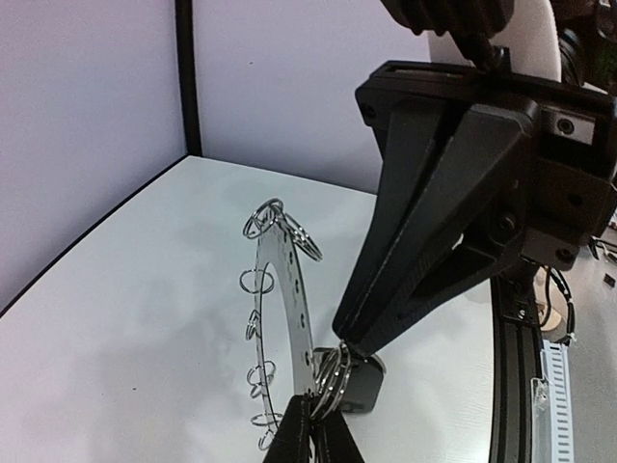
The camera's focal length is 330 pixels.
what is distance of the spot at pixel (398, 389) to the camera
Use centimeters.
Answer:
That's 34.7 centimeters.
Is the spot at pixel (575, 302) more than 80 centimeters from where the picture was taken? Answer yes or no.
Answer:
no
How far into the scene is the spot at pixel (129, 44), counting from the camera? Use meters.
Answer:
About 0.529 meters.
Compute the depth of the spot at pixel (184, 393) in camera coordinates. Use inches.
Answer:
It's 13.0 inches away.
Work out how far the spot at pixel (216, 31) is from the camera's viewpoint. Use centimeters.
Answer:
The spot at pixel (216, 31) sits about 64.0 centimeters away.
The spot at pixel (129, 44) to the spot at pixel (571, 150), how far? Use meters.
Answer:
It's about 0.715 meters.
